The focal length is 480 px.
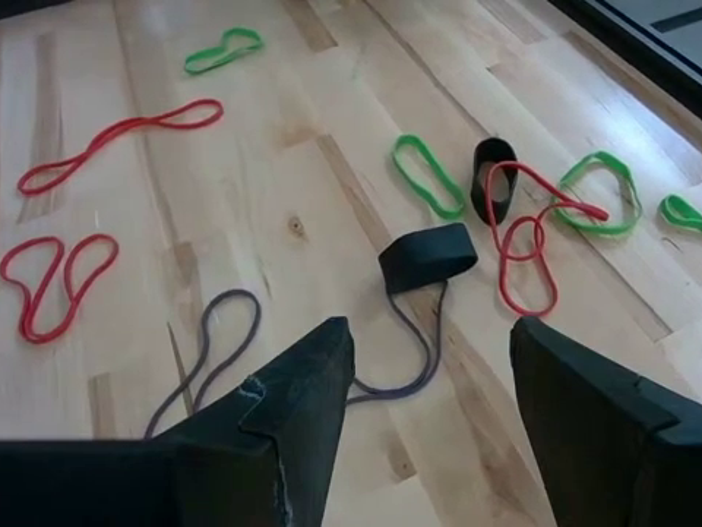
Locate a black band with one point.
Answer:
[427, 256]

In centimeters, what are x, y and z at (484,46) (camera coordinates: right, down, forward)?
(10.6, -17.2, 36.5)

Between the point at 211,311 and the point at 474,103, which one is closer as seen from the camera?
the point at 211,311

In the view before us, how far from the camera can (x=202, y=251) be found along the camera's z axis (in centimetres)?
28.6

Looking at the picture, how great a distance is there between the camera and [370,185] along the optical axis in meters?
0.298

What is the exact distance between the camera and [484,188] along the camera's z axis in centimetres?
25.9

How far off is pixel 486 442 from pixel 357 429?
0.058 m

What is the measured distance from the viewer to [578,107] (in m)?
0.315

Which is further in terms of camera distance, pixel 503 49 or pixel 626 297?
pixel 503 49

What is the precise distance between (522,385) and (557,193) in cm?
20.5

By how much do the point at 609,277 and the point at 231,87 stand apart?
29.9 cm

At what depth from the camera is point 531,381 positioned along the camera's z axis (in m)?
0.091

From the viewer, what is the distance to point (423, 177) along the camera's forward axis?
0.296 meters

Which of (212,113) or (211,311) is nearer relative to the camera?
(211,311)

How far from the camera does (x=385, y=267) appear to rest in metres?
0.243

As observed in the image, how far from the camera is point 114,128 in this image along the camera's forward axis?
0.359m

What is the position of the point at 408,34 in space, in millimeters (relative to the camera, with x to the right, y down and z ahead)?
(48, -188, 385)
